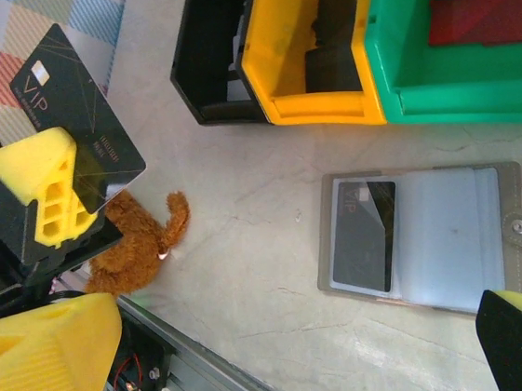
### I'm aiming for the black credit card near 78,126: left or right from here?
left

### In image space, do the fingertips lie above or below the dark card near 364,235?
below

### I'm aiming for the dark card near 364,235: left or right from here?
right

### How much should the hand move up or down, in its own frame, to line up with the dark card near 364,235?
down: 0.105 meters

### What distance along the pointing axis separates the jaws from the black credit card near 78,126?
0.108 meters

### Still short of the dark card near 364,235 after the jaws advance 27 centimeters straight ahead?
no

